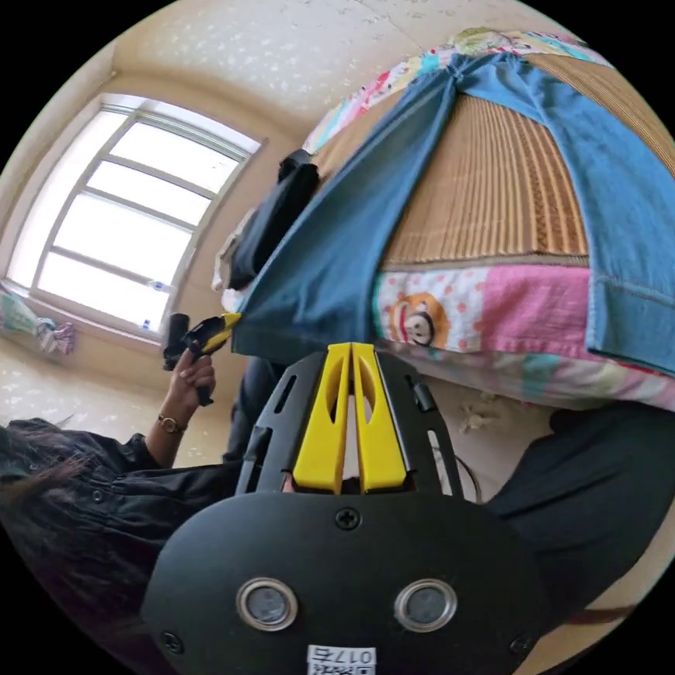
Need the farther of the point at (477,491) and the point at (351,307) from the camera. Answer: the point at (477,491)
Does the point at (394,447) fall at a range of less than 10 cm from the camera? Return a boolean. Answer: true
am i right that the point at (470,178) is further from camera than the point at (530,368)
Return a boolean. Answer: true
